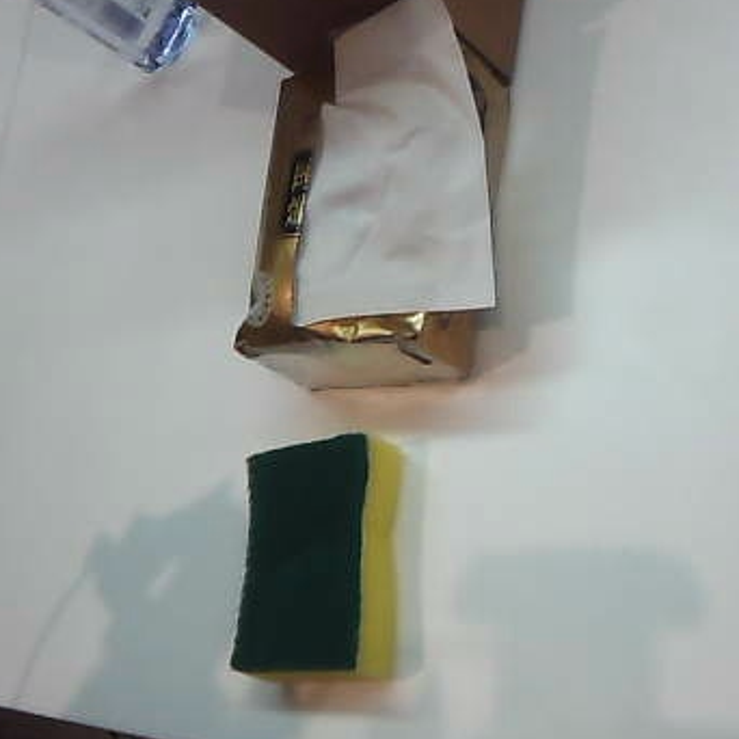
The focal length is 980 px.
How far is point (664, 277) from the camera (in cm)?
38.1
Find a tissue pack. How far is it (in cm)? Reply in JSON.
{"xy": [377, 227], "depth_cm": 40.0}
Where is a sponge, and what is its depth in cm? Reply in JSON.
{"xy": [318, 558], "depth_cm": 42.2}
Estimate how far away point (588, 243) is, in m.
0.406
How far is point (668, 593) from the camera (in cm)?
35.3
